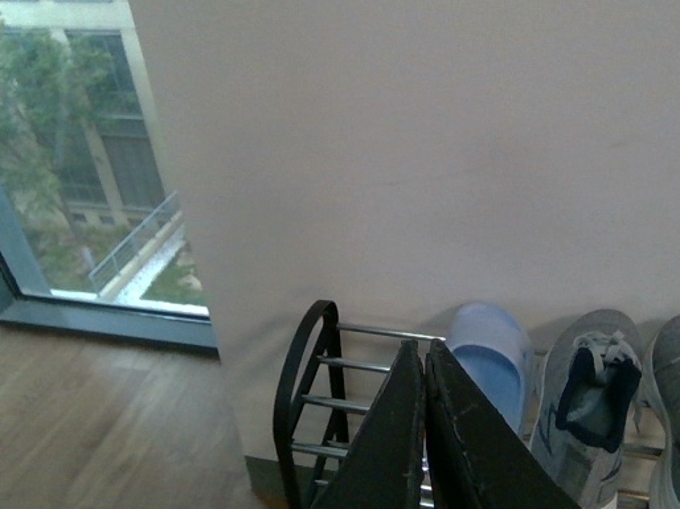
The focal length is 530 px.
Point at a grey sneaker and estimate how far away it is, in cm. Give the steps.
Position in the image: (590, 366)
Edges: (540, 408), (625, 423)
Apparent size = √((625 − 540)² + (423 − 408)²) = 86 px
Real size ≈ 7.0 cm
Distance from the camera = focal length × real size / apparent size = 530 × 7.0 / 86 = 43.1 cm
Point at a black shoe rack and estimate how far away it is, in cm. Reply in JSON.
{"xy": [330, 331], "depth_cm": 63.5}
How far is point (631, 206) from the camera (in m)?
0.533
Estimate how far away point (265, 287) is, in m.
0.696
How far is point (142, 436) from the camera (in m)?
1.139
